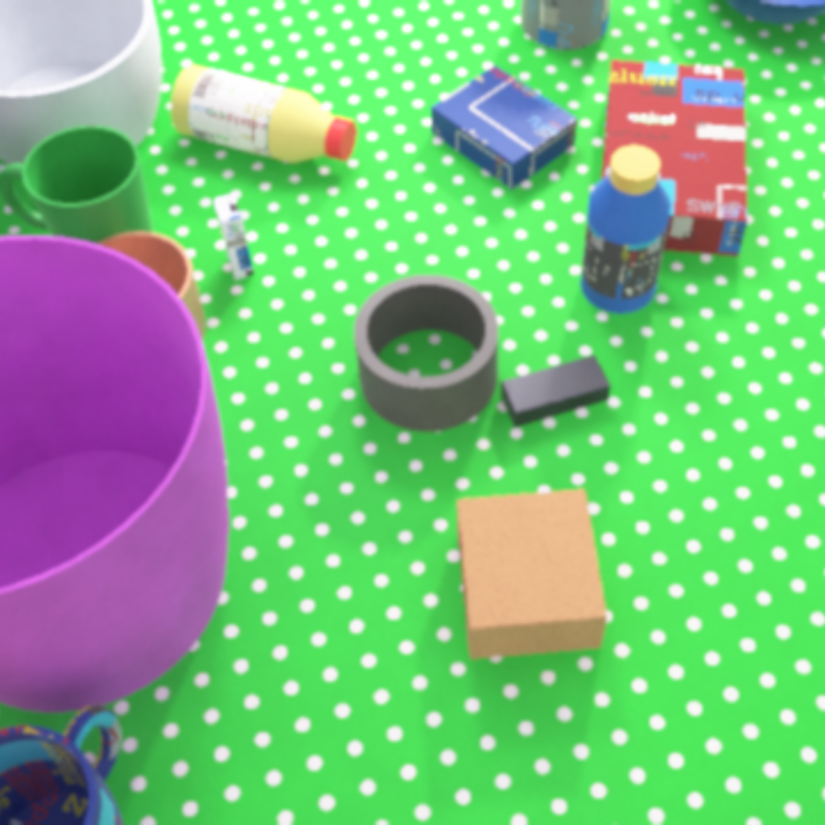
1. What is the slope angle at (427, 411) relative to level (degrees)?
90
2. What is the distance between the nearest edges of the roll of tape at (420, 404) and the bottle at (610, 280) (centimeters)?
8.1
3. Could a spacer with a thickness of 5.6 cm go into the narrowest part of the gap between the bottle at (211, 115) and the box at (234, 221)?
yes
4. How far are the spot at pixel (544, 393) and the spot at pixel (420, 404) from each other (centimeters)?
8.1
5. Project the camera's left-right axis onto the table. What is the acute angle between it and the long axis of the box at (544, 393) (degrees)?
18
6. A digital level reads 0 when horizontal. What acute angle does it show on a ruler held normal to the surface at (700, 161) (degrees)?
90
